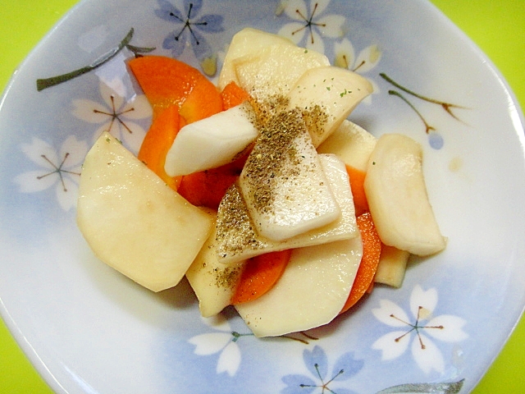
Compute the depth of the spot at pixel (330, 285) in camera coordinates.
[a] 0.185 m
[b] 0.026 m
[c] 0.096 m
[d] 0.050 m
a
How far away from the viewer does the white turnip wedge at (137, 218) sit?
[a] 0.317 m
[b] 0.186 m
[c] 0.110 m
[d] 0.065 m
b
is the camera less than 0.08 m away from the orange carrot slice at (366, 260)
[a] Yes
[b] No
b
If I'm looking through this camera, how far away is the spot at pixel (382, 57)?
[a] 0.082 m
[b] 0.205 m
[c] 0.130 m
b
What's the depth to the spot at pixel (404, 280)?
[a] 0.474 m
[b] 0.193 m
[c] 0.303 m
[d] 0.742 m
b
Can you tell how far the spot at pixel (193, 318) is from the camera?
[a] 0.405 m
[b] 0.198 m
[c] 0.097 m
b
